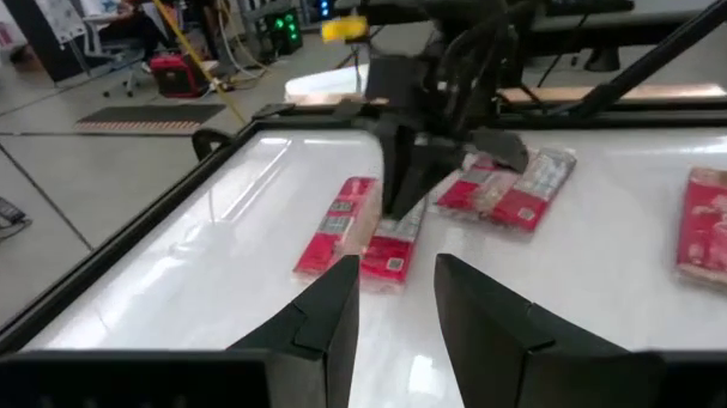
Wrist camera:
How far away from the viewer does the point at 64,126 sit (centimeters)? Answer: 355.5 centimeters
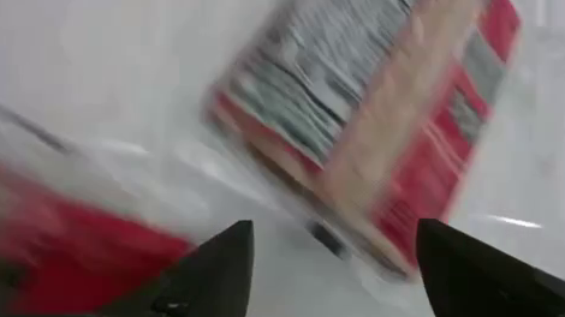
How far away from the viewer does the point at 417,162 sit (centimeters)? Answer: 13.9 centimeters
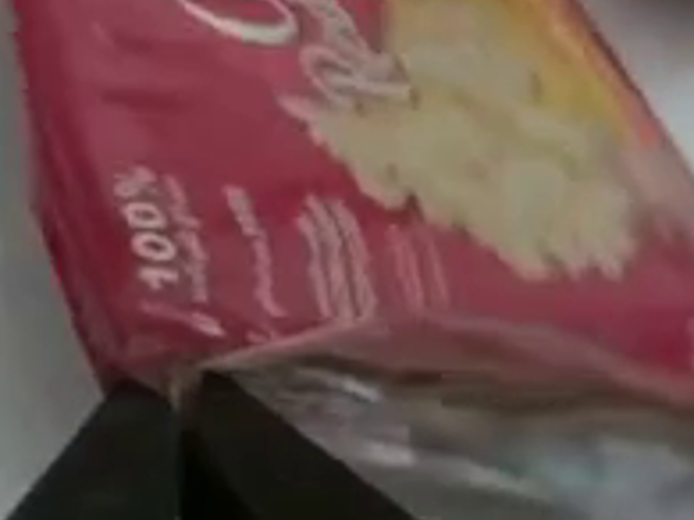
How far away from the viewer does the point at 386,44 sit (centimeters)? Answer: 15.6 centimeters
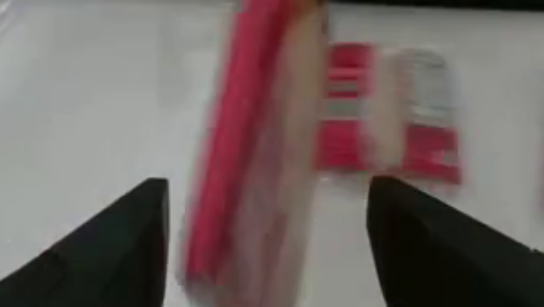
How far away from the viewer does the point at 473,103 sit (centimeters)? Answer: 48.9 centimeters
